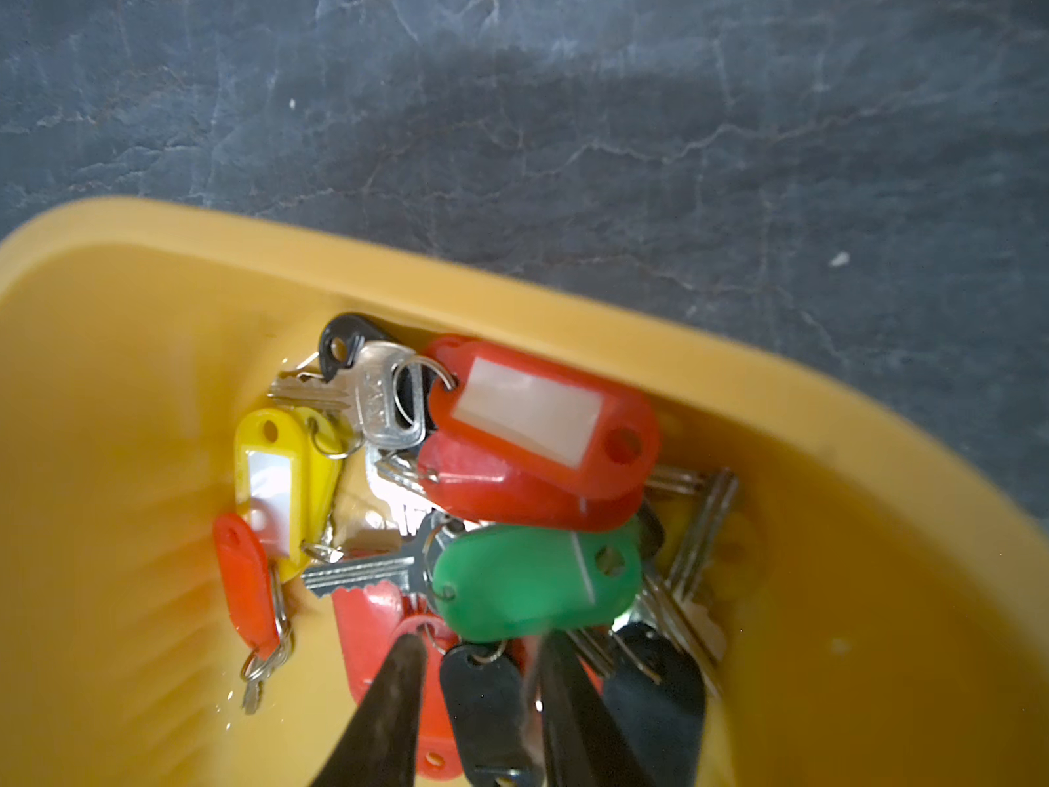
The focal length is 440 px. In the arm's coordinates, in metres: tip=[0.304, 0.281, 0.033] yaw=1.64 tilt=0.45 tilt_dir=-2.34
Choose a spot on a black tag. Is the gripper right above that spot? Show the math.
Black tag: at (482, 709)
Spot straight below the gripper: (489, 629)
Offset right in the picture ≈ -0.004 m
Offset up in the picture ≈ -0.024 m
Picture right, in the arm's axes = (cos(yaw), sin(yaw)) = (cos(1.64), sin(1.64)) = (-0.069, 0.998)
Picture up, in the arm's axes = (-sin(yaw), cos(yaw)) = (-0.998, -0.069)
Move = offset right × picture right + offset up × picture up = -0.004 × (-0.069, 0.998) + (-0.024) × (-0.998, -0.069) = (0.024, -0.002) m
Goal = tip + move = (0.304, 0.281) + (0.024, -0.002) = (0.328, 0.279) m
Length of the move = √(0.024² + (-0.002)²) = 0.024 m
Lined up (within 0.02 m)? 0.024 ≥ 0.02, so no
